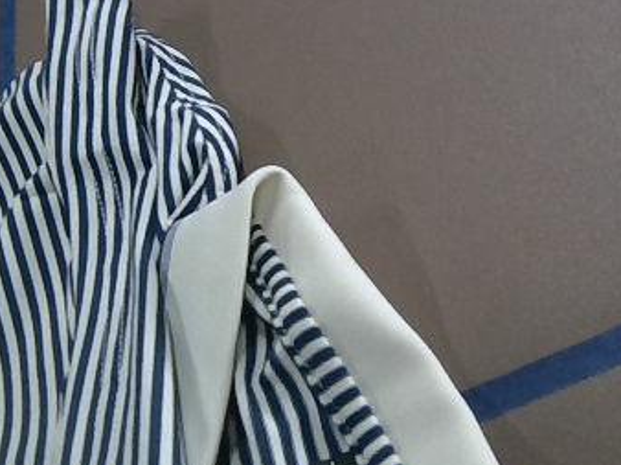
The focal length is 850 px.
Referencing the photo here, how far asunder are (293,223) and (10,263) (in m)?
0.11

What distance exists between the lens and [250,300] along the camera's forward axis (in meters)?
0.24

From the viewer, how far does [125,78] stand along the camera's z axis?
305 mm

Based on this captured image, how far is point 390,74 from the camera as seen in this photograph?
28.7 centimetres

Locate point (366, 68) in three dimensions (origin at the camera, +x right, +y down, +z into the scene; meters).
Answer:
(0.019, -0.056, 0.293)

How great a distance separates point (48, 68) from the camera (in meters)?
0.32

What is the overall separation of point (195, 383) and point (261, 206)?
0.172 feet

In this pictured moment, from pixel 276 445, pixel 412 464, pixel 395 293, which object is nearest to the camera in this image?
pixel 412 464

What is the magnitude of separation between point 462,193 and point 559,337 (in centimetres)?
5.7

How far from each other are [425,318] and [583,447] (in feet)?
0.19

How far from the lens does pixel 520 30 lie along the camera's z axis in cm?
27.1

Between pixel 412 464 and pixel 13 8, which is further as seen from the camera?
pixel 13 8

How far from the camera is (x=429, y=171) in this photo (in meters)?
0.26

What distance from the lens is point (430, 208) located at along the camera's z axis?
0.25 m

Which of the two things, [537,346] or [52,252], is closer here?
[537,346]

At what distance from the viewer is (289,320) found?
22.9 centimetres

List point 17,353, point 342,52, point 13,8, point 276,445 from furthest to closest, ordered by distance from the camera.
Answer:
point 13,8 > point 342,52 > point 17,353 > point 276,445

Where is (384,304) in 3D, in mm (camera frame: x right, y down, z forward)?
(19, 19, 221)

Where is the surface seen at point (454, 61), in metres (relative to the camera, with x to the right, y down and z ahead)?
(0.047, -0.056, 0.277)

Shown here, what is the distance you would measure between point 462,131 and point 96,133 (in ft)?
0.41

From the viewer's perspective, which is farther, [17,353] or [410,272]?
[17,353]

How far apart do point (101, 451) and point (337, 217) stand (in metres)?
0.10

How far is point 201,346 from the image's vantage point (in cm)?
23.7
